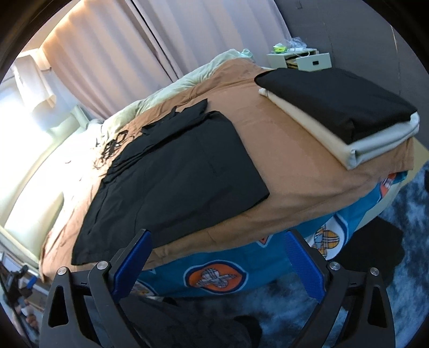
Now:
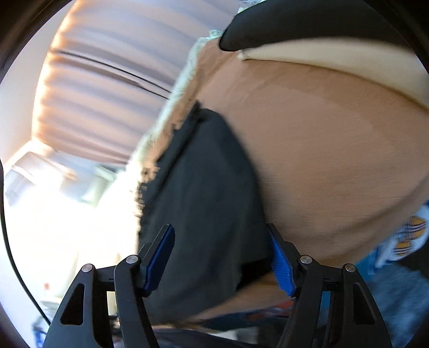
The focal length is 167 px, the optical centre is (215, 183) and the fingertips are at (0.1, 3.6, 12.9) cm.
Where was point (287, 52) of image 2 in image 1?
[293, 112]
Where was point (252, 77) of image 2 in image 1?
[263, 111]
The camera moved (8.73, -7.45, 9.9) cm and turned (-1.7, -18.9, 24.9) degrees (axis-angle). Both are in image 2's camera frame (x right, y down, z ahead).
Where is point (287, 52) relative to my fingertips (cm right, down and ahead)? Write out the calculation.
Match in image 1: (293, 112)
Lens distortion: too large to triangulate
Depth ≈ 14.7 cm
Right of the camera ≈ 9.0 cm
Down from the camera ≈ -16.6 cm
Offset = (right, down, depth) - fingertips = (9.0, -16.6, 14.7) - (0.1, 3.6, 12.9) = (8.9, -20.2, 1.8) cm
Between the fingers? no
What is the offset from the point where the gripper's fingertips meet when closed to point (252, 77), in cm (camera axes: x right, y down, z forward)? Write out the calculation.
Match in image 1: (263, 111)
Lens distortion: too large to triangulate
Depth ≈ 24.4 cm
Right of the camera ≈ 6.3 cm
Down from the camera ≈ -18.6 cm
Offset = (right, down, depth) - fingertips = (6.3, -18.6, 24.4) - (0.1, 3.6, 12.9) = (6.2, -22.2, 11.5) cm
Between the fingers? no
